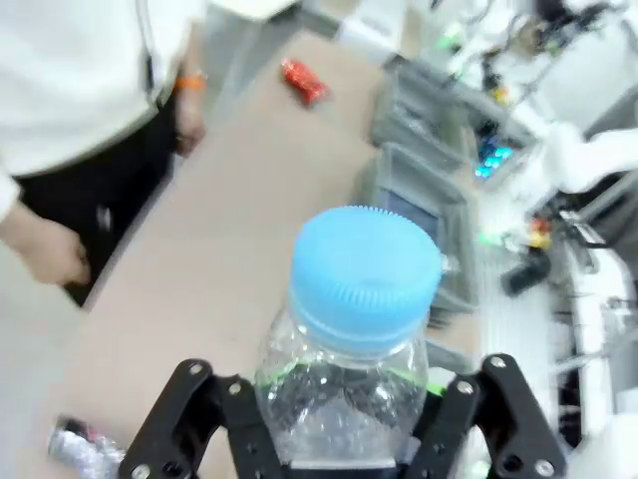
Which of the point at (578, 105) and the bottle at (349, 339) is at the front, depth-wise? The bottle at (349, 339).
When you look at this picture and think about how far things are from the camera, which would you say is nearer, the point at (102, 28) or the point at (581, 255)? The point at (102, 28).
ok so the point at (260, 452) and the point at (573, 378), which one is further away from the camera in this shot The point at (573, 378).
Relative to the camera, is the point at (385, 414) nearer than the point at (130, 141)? Yes.
